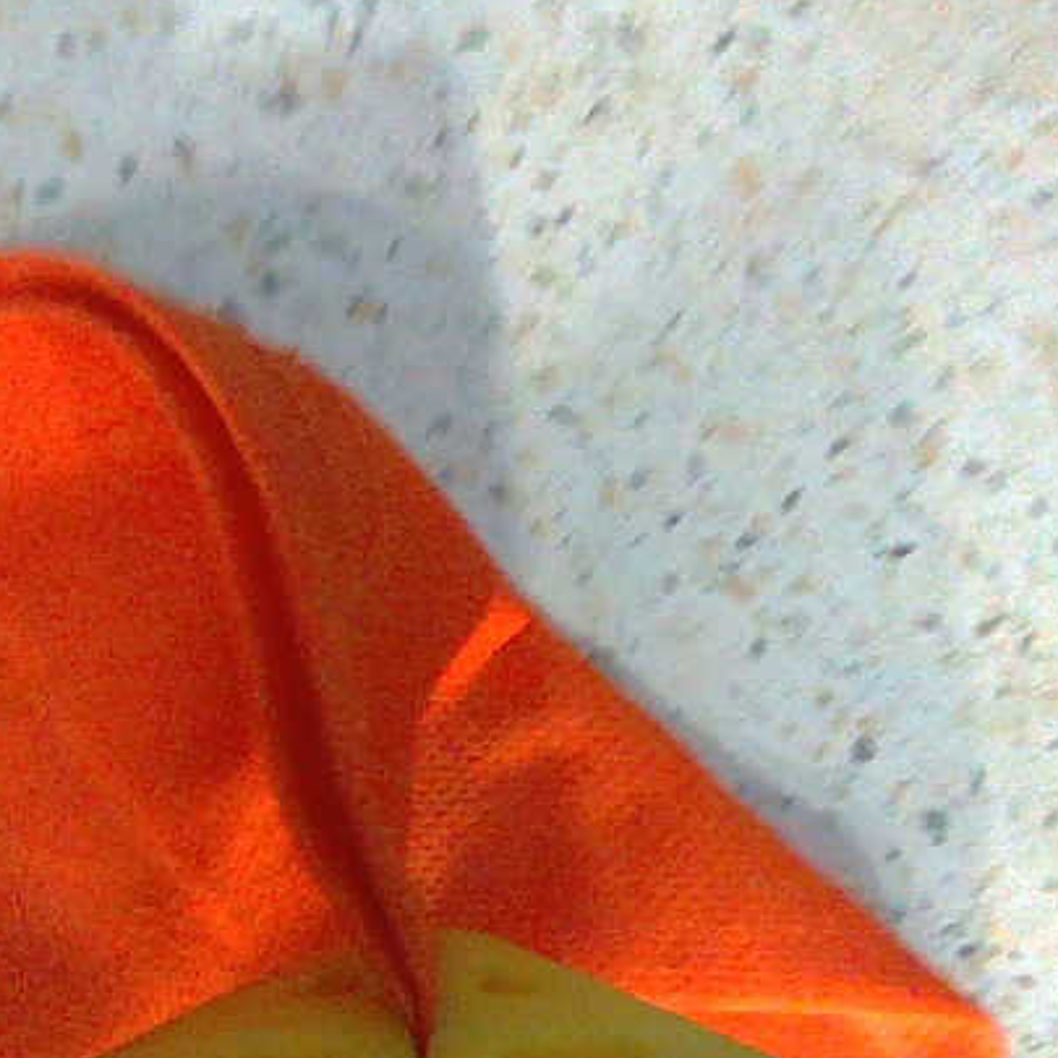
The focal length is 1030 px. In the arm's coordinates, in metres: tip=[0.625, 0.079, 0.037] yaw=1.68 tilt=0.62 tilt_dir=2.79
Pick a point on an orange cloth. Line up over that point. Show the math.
Orange cloth: pixel (43, 675)
Going straight down, the gripper lands at: (379, 947)
Error right in the picture ~ -0.034 m
Error up in the picture ~ 0.028 m
Picture right, in the arm's axes = (cos(yaw), sin(yaw)) = (cos(1.68), sin(1.68)) = (-0.109, 0.994)
Picture up, in the arm's axes = (-sin(yaw), cos(yaw)) = (-0.994, -0.109)
Move = error right * picture right + error up * picture up = -0.034 * (-0.109, 0.994) + 0.028 * (-0.994, -0.109) = (-0.024, -0.037) m
Target = tip + move = (0.625, 0.079) + (-0.024, -0.037) = (0.601, 0.042) m
Distance to move = sqrt((-0.024)**2 + (-0.037)**2) = 0.044 m
Lined up to begin with (within 0.02 m)? 0.044 >= 0.02, so no
